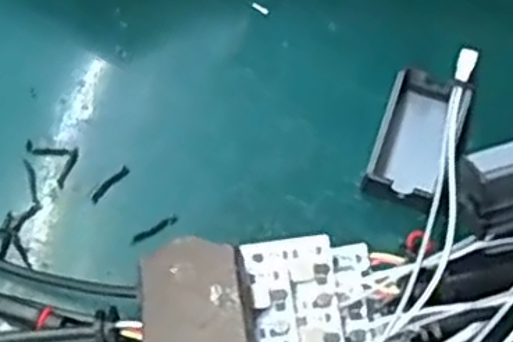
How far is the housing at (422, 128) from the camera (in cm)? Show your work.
Endpoints: (436, 80), (398, 198)
True span ≈ 4.9 cm
Span in the image = √((436 − 398)² + (198 − 80)²) = 124 px
Focal length ≈ 830 px
Depth = focal length × true span ÷ span in the image = 830 × 4.9 ÷ 124 = 32.8 cm
